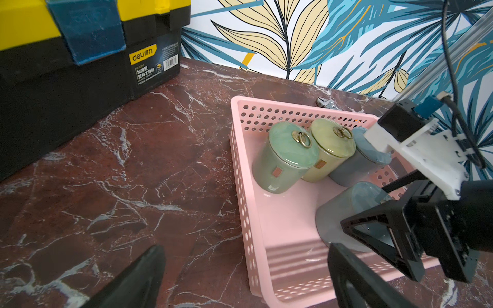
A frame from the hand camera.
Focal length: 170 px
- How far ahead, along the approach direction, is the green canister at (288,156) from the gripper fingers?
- ~14.1 cm
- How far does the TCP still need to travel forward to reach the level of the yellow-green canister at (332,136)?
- ~19.3 cm
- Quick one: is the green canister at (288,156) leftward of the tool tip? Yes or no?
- no
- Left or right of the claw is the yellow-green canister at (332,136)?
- right
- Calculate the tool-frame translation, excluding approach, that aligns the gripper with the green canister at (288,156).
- right 5.7 cm; down 2.0 cm
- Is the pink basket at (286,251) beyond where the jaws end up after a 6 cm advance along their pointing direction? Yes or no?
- yes
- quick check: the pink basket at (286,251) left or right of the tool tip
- right
